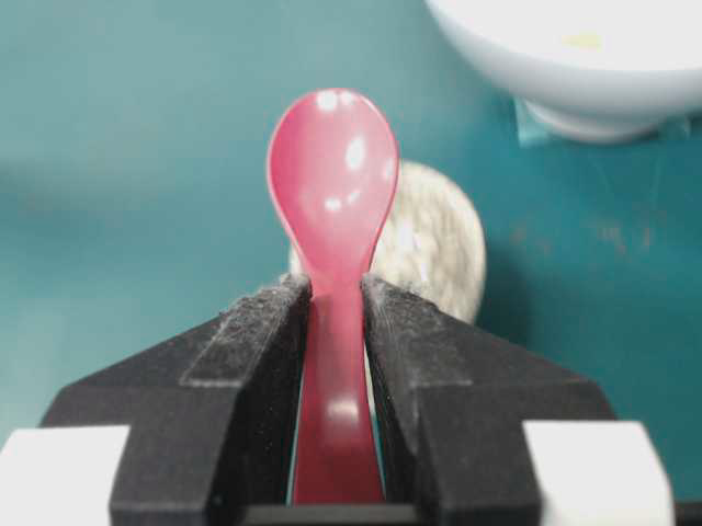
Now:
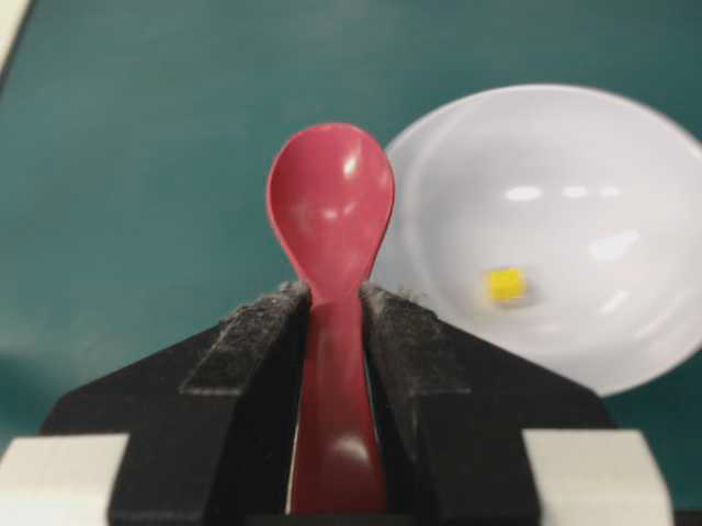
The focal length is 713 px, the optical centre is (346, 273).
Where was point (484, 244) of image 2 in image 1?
[547, 31]
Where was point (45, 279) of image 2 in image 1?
[53, 105]
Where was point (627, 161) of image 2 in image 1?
out of view
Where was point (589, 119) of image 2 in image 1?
out of view
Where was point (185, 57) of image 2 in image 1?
out of view
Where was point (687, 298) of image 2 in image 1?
out of view
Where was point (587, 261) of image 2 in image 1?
[668, 37]
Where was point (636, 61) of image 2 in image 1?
out of view
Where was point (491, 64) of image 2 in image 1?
out of view
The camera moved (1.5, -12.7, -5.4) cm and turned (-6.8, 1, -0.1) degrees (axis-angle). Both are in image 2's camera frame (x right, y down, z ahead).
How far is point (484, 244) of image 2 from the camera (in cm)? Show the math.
Same point in image 1: (547, 31)
Lens distortion: small
With the camera's turn undone = (547, 31) rotated by (6.8, -1, 0.1) degrees = (544, -66)
Parallax in y = -66 − 244 = -310 px
Pixels from centre = -66 − 273 = -339 px
Depth = (focal length × move down − pixels from centre × move ahead) / parallax = (713 × (-12.7) − (-339) × (-5.4)) / (-310) = (-9055.1 − 1830.6) / (-310) = -10885.7 / (-310) = 35.1 cm
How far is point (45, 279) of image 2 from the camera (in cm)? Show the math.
Same point in image 1: (53, 105)
Lens distortion: small
With the camera's turn undone = (53, 105) rotated by (6.8, -1, 0.1) degrees = (28, 10)
Parallax in y = 10 − 279 = -269 px
Pixels from centre = 10 − 273 = -263 px
Depth = (focal length × move down − pixels from centre × move ahead) / parallax = (713 × (-12.7) − (-263) × (-5.4)) / (-269) = (-9055.1 − 1420.2) / (-269) = -10475.3 / (-269) = 38.9 cm
